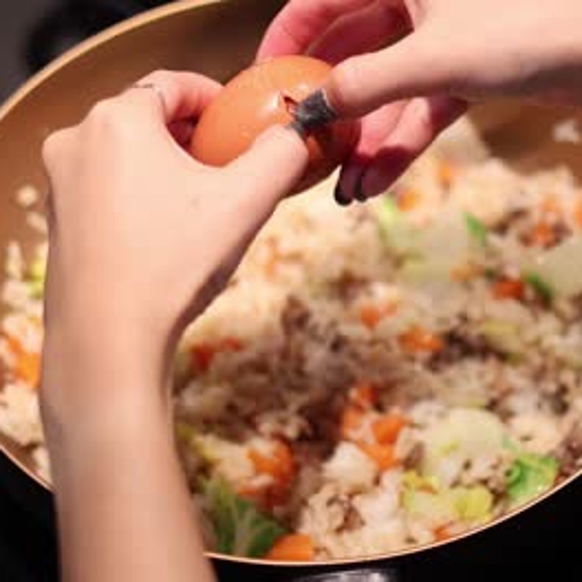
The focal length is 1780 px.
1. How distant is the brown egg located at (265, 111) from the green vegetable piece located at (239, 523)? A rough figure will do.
16 cm
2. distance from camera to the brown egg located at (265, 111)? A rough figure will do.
63 cm
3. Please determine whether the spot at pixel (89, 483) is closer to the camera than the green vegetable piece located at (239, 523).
yes
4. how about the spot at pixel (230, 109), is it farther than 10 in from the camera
yes
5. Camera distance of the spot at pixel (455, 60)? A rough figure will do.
59 cm
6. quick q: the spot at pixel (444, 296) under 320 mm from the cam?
no
